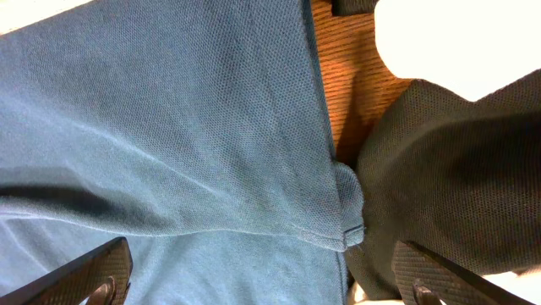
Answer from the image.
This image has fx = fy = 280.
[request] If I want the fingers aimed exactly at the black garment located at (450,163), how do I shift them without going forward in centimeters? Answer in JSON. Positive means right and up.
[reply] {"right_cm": 7.1, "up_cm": 2.3}
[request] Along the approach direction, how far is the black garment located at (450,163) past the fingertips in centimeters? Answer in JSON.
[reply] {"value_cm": 2.3}
